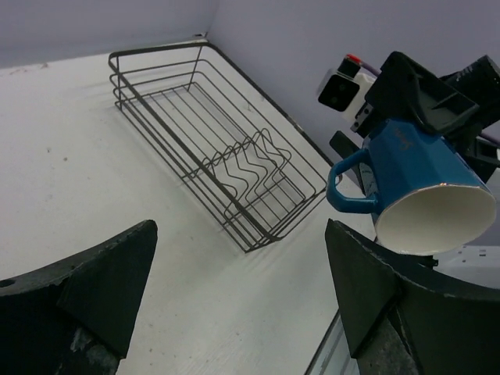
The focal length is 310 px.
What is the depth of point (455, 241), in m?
0.23
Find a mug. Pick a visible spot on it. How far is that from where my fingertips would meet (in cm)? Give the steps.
Where the fingertips would meet: pixel (238, 240), depth ≈ 14.8 cm
Mug: pixel (427, 202), depth ≈ 21.7 cm
Ahead = object depth - fingertip depth = 21.7 - 14.8 = 6.9 cm
Right of the fingertips ≈ 13.2 cm
Down from the fingertips ≈ -1.5 cm
Total distance = sqrt(ahead^2 + right^2 + down^2) = sqrt(6.9^2 + 13.2^2 + (-1.5)^2) = 15.0 cm
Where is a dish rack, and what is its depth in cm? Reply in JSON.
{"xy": [231, 144], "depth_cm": 66.9}
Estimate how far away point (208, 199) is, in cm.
55.3
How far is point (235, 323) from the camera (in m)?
0.45
